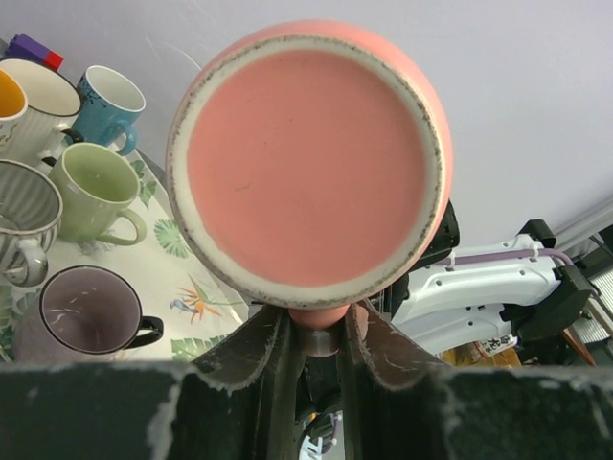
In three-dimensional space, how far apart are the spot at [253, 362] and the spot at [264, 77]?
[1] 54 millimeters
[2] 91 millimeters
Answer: 1
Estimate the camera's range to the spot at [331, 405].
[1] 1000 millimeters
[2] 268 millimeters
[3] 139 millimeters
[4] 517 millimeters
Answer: 4
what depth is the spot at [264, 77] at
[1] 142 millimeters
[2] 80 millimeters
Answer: 2
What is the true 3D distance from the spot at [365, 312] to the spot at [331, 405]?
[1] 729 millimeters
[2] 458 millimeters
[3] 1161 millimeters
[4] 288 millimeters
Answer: 2
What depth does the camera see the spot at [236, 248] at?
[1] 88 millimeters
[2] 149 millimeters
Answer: 1
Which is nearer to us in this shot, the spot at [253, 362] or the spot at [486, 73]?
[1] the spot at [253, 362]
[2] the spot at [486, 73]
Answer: 1
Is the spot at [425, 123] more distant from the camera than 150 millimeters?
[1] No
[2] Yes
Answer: 1
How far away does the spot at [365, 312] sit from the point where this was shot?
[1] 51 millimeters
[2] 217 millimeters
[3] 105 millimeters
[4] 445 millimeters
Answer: 3
